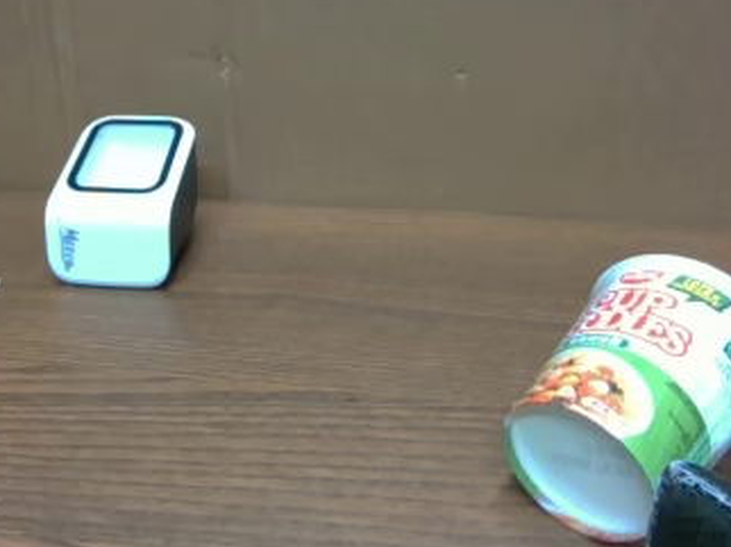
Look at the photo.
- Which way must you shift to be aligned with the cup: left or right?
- right
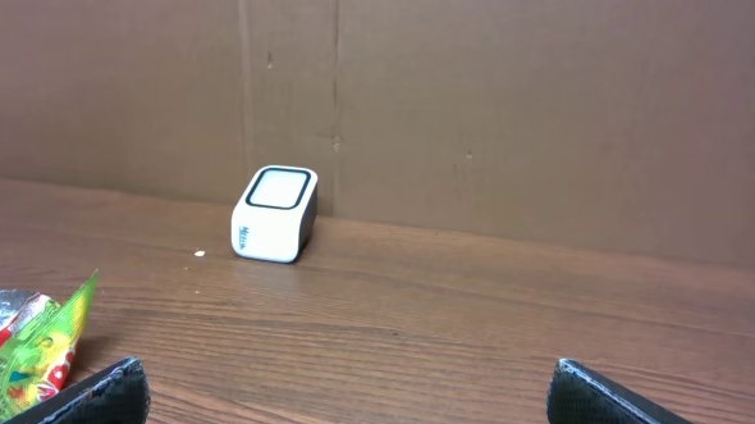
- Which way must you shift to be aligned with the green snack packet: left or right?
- left
